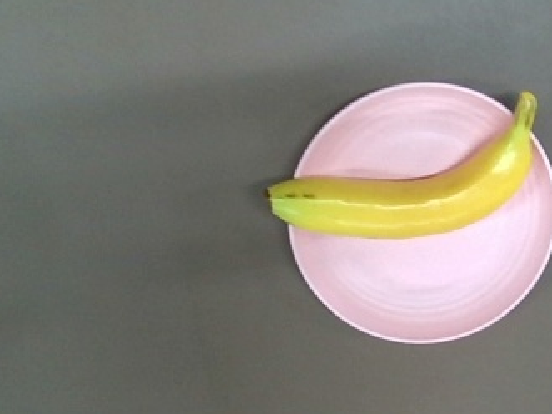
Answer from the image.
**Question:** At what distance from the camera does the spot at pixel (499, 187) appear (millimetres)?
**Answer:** 431 millimeters

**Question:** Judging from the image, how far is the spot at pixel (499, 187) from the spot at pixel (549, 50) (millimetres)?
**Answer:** 106 millimeters

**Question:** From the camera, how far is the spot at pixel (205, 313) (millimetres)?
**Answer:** 533 millimeters

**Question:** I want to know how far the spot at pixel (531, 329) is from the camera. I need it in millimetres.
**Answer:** 497 millimeters

